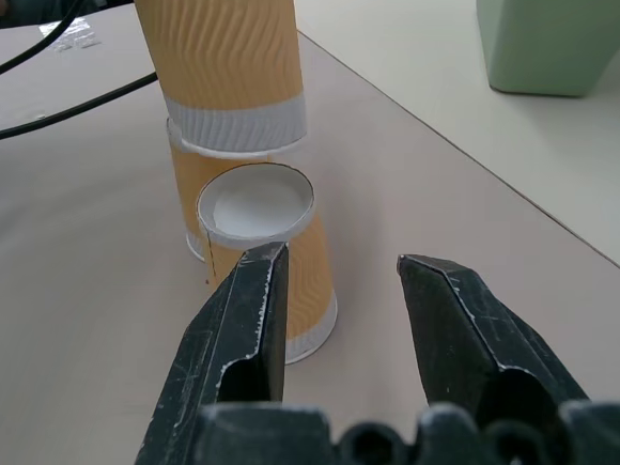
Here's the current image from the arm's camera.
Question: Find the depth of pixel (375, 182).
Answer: In this image, the depth of pixel (375, 182) is roughly 0.325 m.

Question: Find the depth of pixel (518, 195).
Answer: In this image, the depth of pixel (518, 195) is roughly 0.312 m.

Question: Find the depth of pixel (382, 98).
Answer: In this image, the depth of pixel (382, 98) is roughly 0.416 m.

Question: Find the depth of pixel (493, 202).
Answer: In this image, the depth of pixel (493, 202) is roughly 0.306 m.

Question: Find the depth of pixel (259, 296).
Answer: In this image, the depth of pixel (259, 296) is roughly 0.070 m.

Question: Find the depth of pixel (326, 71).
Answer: In this image, the depth of pixel (326, 71) is roughly 0.461 m.

